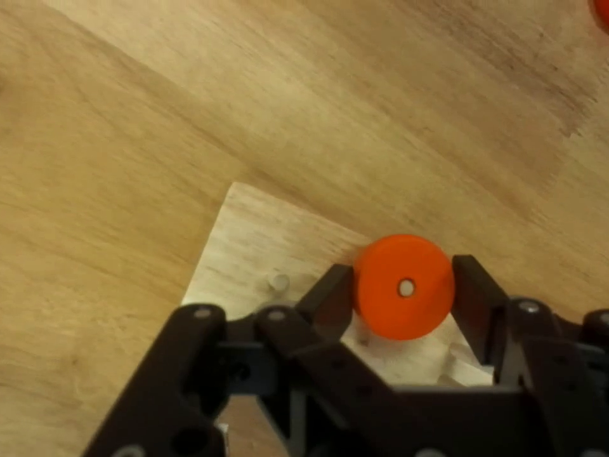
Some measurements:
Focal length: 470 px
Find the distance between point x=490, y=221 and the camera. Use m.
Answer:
Looks like 0.202 m.
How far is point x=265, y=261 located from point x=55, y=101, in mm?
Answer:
Around 88 mm, point to point.
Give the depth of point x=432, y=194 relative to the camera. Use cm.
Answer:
19.4 cm or so.
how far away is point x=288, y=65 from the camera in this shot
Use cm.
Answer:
Around 17.7 cm.
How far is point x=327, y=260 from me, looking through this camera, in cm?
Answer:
17.6 cm.
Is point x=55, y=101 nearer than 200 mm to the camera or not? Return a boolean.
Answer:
true
